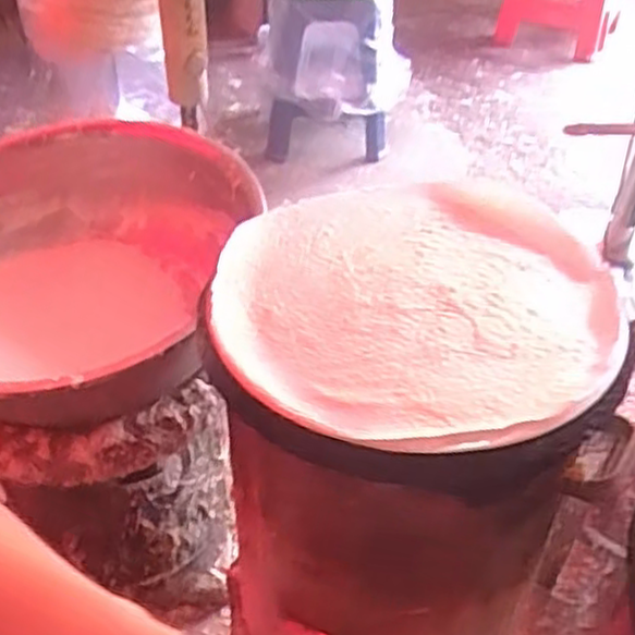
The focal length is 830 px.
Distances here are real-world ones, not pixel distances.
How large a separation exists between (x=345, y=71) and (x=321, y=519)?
70.78 inches

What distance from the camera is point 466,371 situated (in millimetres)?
700

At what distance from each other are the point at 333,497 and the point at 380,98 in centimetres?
181.8

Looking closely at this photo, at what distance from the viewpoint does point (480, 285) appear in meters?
0.779

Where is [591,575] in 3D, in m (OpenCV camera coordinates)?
(0.482, 0.454, 1.447)

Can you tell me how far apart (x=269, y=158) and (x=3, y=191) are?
132.5cm

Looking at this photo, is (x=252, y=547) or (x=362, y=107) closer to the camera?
(x=252, y=547)

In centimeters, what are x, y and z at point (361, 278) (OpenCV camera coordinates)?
(4.1, -3.6, 78.8)

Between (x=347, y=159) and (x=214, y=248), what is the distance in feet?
4.171

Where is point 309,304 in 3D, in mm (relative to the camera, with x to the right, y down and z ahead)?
(-7, -12, 759)

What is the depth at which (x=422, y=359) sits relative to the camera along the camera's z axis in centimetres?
70.7

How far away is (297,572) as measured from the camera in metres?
0.798

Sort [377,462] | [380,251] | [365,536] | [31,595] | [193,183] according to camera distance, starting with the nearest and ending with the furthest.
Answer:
[31,595] < [377,462] < [365,536] < [380,251] < [193,183]

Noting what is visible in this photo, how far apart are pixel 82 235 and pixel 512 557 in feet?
2.603

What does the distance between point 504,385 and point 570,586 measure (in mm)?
930

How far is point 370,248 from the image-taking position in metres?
0.826

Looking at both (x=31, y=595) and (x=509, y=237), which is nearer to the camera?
(x=31, y=595)

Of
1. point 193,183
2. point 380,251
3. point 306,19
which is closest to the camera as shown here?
point 380,251

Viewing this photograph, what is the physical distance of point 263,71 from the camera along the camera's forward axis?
230.7cm

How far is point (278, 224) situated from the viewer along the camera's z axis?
0.859 metres

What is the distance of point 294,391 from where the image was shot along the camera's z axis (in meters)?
0.678

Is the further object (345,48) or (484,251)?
(345,48)

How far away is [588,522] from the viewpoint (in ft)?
4.133
